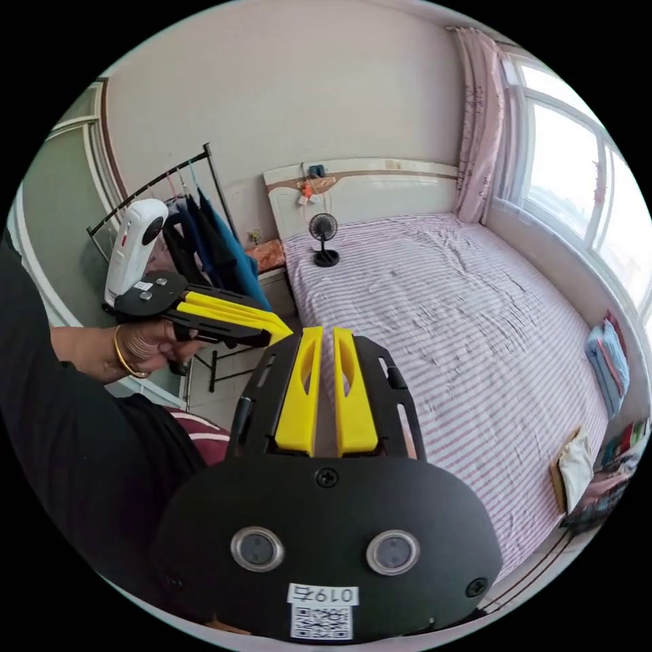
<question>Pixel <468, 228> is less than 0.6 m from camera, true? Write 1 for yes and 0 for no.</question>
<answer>0</answer>
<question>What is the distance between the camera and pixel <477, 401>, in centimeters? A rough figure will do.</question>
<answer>around 65 cm</answer>
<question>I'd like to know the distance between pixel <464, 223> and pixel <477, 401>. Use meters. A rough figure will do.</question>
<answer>around 2.01 m</answer>
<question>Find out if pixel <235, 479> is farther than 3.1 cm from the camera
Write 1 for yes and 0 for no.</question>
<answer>1</answer>
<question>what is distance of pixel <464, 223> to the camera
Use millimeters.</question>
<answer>around 1626 mm</answer>
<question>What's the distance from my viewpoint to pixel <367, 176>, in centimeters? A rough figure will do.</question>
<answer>around 134 cm</answer>
